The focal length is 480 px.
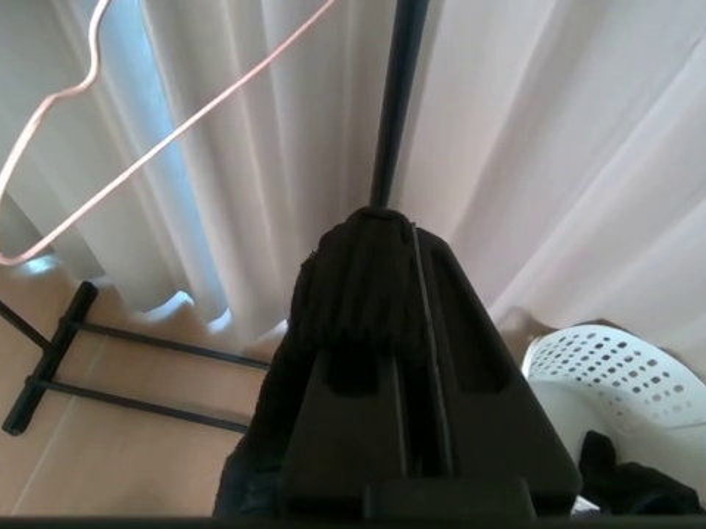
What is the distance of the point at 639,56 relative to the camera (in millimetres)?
472

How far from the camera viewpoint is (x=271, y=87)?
601mm

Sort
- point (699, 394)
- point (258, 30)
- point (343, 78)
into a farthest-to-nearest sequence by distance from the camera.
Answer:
point (699, 394)
point (343, 78)
point (258, 30)

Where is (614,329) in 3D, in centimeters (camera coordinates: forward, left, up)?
(101.4, -56.2, -14.0)

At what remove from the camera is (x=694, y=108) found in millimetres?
515

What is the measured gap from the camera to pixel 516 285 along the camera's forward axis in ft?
2.893

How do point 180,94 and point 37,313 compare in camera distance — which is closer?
point 180,94

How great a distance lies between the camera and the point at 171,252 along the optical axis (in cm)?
107.3

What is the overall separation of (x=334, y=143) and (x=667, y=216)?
19.35 inches

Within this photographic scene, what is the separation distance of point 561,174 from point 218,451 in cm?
97.6

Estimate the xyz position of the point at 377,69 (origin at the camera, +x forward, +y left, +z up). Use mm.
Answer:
(601, -31, 245)

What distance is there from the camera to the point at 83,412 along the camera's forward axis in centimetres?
117.9

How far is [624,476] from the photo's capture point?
37.57 inches

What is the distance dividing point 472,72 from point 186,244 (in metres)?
0.653

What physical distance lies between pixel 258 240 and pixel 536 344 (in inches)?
23.49

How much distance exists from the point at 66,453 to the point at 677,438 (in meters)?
1.378

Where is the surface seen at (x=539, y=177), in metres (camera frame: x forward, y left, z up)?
(0.659, -0.259, 0.122)

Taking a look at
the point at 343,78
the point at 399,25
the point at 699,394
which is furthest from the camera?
the point at 699,394

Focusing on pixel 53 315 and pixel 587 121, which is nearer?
pixel 587 121

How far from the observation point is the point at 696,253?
0.715m

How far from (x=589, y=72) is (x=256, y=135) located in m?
0.418

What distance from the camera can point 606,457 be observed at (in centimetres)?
114.6

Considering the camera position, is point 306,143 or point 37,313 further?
point 37,313
